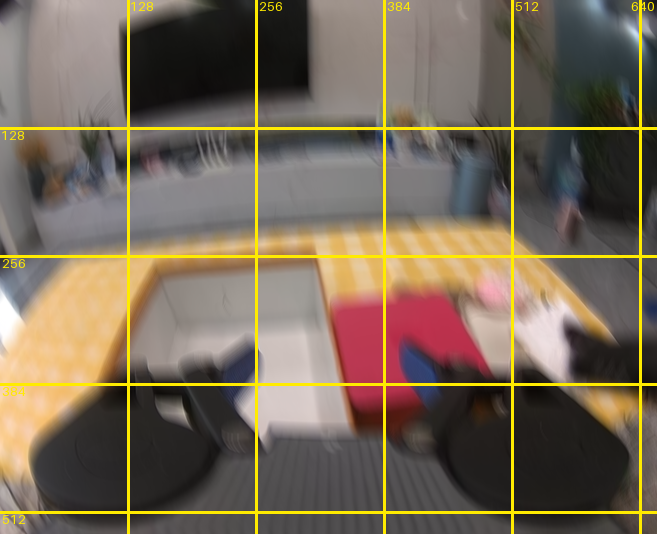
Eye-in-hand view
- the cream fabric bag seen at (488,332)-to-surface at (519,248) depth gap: 28.9 centimeters.
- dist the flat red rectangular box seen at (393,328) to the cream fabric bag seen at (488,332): 13.5 centimeters.
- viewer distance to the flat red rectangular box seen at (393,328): 25.1 centimeters.
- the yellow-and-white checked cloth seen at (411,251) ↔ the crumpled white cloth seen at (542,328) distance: 31.9 centimeters.
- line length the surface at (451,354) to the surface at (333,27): 187.6 centimeters.
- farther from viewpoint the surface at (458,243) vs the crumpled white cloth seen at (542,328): The surface at (458,243).
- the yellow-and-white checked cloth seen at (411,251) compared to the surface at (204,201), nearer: The yellow-and-white checked cloth seen at (411,251).
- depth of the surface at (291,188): 167.1 centimeters.
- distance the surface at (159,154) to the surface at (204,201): 52.9 centimeters.
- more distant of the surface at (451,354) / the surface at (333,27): The surface at (333,27).
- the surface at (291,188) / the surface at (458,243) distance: 124.2 centimeters.
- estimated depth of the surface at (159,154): 167.3 centimeters.
